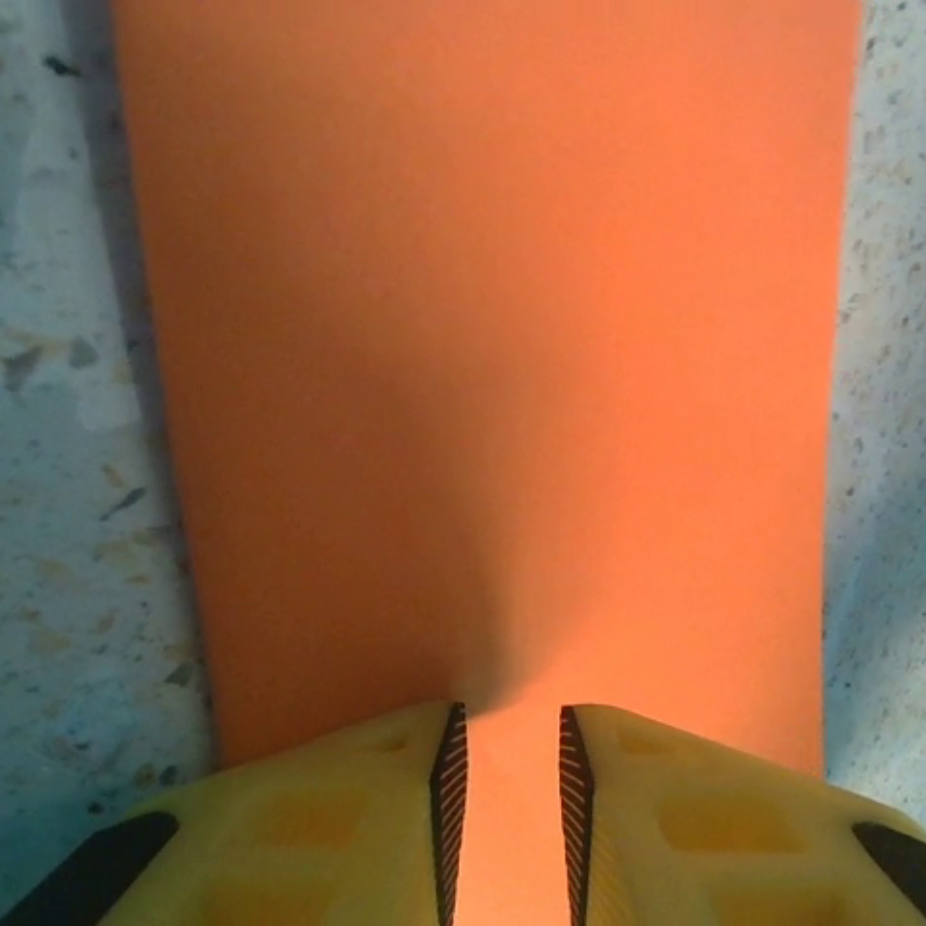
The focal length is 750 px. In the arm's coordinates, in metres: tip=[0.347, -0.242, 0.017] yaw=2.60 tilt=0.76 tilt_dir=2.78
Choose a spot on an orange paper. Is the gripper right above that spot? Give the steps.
Orange paper: at (492, 259)
Spot straight below the gripper: (480, 713)
Gap right in the image ≈ 0.005 m
Gap up in the image ≈ 0.056 m
Image right, in the arm's axes = (cos(yaw), sin(yaw)) = (cos(2.60), sin(2.60)) = (-0.857, 0.516)
Image up, in the arm's axes = (-sin(yaw), cos(yaw)) = (-0.516, -0.857)
Move = gap right · image right + gap up · image up = 0.005 · (-0.857, 0.516) + 0.056 · (-0.516, -0.857) = (-0.033, -0.045) m
Target = tip + move = (0.347, -0.242) + (-0.033, -0.045) = (0.314, -0.287) m
Length of the move = √((-0.033)² + (-0.045)²) = 0.056 m
Lined up (within 0.02 m)? 0.056 ≥ 0.02, so no
